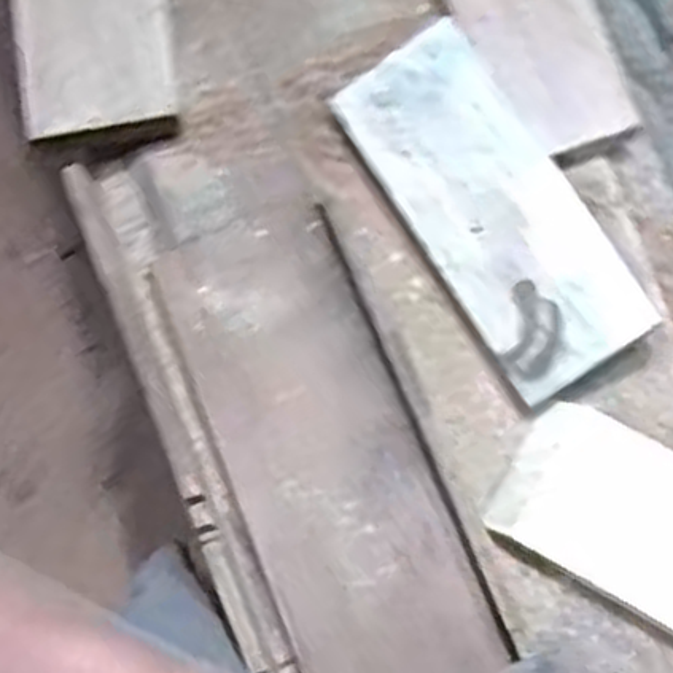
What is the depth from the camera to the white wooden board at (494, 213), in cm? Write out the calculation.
Opposite edges: (388, 55), (599, 366)
Real size parallel to the image plane ≈ 26.9 cm
Size in pixels = √((599 - 388)² + (366 - 55)²) = 376 px
Focal length ≈ 1200 px
Distance = focal length × real size / size in pixels = 1200 × 26.9 / 376 = 85.9 cm
